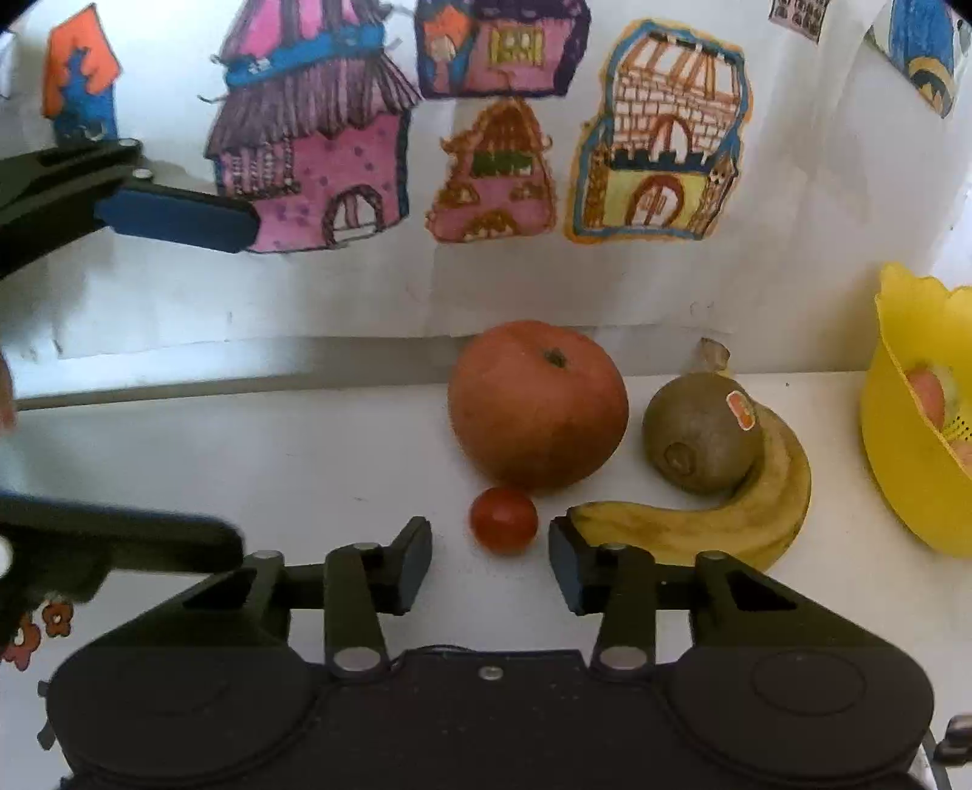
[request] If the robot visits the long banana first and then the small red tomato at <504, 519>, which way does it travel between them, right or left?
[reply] left
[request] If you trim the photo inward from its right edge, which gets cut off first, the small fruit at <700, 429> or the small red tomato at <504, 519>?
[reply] the small fruit
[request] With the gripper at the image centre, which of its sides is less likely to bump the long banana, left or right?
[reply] left
